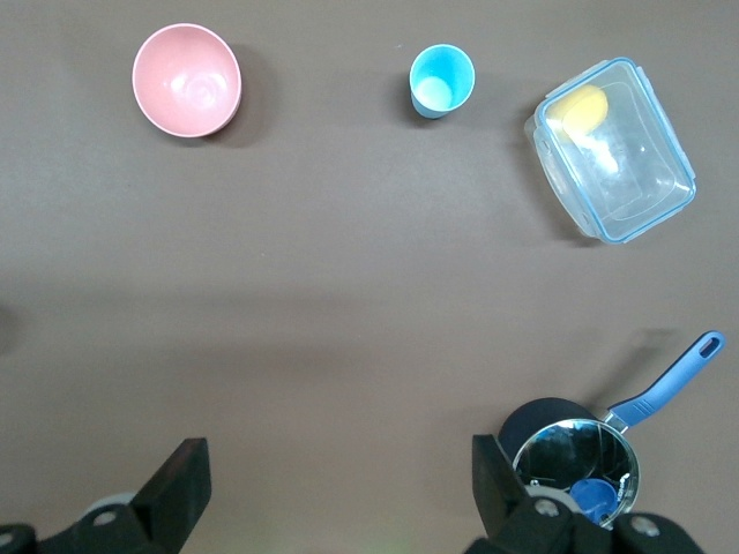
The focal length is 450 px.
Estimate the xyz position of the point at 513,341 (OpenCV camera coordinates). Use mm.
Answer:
(203, 89, 642)

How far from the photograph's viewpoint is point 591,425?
583mm

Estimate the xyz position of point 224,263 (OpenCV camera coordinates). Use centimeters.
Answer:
(-20.8, -2.1, 62.8)

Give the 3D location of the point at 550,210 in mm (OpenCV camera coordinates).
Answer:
(247, -95, 619)

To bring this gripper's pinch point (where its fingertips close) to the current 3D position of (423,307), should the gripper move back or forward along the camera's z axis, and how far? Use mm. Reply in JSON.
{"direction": "forward", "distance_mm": 472}

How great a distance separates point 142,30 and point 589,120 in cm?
59.3

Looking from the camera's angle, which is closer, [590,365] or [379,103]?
[379,103]

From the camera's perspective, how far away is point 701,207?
0.617 metres

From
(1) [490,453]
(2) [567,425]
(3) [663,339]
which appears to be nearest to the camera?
(1) [490,453]

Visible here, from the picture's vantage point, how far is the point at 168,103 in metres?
0.578

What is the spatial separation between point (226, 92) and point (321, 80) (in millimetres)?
126

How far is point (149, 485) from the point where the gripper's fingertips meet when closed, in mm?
67

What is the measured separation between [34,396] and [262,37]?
0.610m

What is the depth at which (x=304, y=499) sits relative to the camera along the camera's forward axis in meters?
0.671

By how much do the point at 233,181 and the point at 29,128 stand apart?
28.7 centimetres

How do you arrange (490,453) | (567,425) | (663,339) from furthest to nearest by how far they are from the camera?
(663,339) > (567,425) > (490,453)

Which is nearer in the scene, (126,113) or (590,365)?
(126,113)

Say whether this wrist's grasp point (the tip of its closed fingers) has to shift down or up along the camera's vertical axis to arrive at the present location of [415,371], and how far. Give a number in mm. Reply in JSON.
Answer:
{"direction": "down", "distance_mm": 74}

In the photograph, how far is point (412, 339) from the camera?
2.105ft

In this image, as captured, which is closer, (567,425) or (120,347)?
(567,425)

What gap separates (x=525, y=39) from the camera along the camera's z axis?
1.939ft

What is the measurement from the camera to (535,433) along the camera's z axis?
577 mm

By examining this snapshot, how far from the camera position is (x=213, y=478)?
0.667m

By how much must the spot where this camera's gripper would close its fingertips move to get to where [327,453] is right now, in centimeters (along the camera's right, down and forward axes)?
(-5.6, 19.9, 49.9)

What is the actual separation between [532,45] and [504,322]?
37.8 centimetres

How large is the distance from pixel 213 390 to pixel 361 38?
0.534 metres

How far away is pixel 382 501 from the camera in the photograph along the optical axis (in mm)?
672
